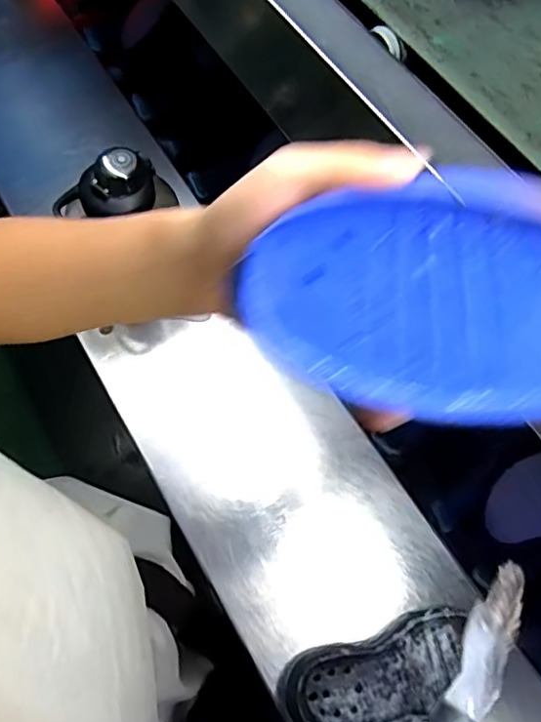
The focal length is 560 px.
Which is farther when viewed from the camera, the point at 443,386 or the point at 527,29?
the point at 527,29

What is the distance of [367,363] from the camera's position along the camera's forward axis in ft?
0.762

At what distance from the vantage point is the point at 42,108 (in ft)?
2.763

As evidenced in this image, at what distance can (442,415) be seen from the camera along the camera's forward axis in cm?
23.0

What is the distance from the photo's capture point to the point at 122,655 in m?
0.305

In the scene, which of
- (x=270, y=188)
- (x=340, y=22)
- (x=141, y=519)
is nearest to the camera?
(x=270, y=188)

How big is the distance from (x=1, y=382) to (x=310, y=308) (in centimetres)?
129.3

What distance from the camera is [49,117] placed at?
846mm

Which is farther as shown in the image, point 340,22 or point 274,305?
point 340,22

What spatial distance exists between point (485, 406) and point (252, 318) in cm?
9.7

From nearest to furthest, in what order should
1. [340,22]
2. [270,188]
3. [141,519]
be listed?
[270,188], [340,22], [141,519]

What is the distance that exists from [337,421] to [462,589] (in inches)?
8.60

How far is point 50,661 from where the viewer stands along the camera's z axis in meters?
0.256

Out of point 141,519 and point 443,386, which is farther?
point 141,519

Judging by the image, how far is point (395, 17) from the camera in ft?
1.180

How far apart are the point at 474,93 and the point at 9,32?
872 millimetres

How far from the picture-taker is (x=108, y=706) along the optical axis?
0.284 meters

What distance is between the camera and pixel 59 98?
2.810ft

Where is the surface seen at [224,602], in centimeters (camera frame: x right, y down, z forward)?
(-5.2, 25.2, 62.8)

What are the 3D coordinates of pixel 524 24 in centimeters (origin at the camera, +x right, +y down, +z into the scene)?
(17.1, -22.9, 36.4)

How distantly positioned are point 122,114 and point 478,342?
83.2 centimetres

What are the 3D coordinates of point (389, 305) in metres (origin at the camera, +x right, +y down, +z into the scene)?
(0.047, -0.024, 0.228)
